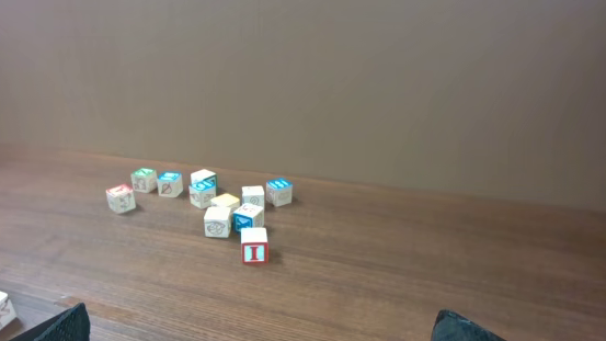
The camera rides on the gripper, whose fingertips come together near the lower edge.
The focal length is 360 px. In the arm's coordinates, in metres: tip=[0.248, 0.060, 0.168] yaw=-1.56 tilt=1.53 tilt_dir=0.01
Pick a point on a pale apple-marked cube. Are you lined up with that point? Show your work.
Pale apple-marked cube: pixel (218, 214)
Going straight down, the gripper lands: below the picture
Error right in the picture: about -0.056 m
Error up in the picture: about 0.330 m
Picture right, in the arm's axes = (cos(yaw), sin(yaw)) = (cos(-1.56), sin(-1.56)) = (0.011, -1.000)
Picture up, in the arm's axes = (-sin(yaw), cos(yaw)) = (1.000, 0.011)
Move = error right * picture right + error up * picture up = -0.056 * (0.011, -1.000) + 0.330 * (1.000, 0.011) = (0.329, 0.060) m
Goal = tip + move = (0.248, 0.060) + (0.329, 0.060) = (0.577, 0.120) m
Length of the move = sqrt(0.329^2 + 0.060^2) = 0.334 m
Lined up (within 0.02 m)? 0.334 >= 0.02, so no
